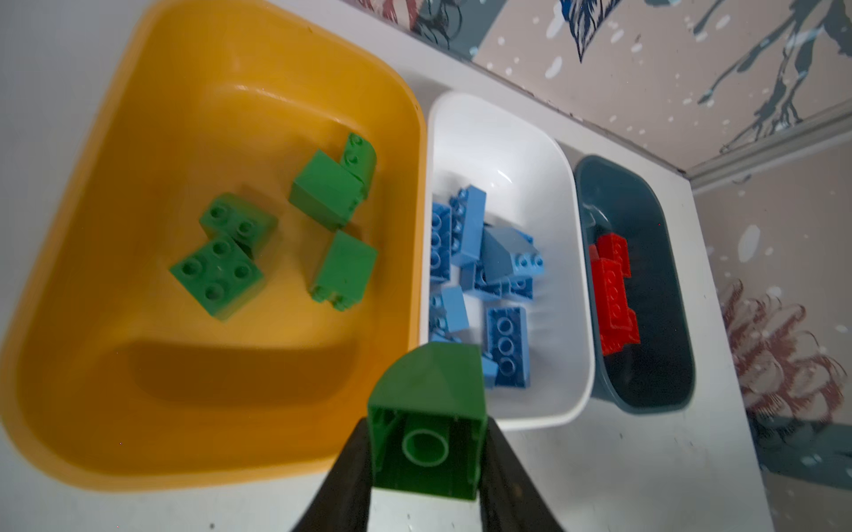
Operator: how far away is the green brick @ (344, 272) from the camera in this shot
A) 303 mm
B) 199 mm
C) 461 mm
Robot: B
Operator: how far away is the white tub @ (489, 152) from the camera in this shot
A) 740 mm
B) 480 mm
C) 311 mm
D) 1143 mm
Robot: C
Operator: how far away is the small blue brick @ (468, 204) from the camera in this shot
A) 543 mm
B) 265 mm
Robot: B
Operator: how far away is the yellow tub @ (149, 396) from the camera in this shot
A) 235 mm
B) 116 mm
C) 165 mm
Robot: C
